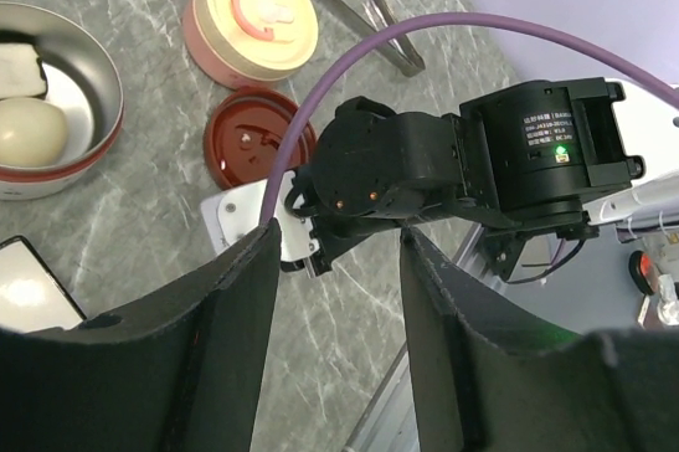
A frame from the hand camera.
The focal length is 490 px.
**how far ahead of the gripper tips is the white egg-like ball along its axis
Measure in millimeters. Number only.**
131

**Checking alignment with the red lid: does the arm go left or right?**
left

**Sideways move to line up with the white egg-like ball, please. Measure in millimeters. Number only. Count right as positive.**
-210

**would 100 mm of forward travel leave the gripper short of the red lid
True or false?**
true

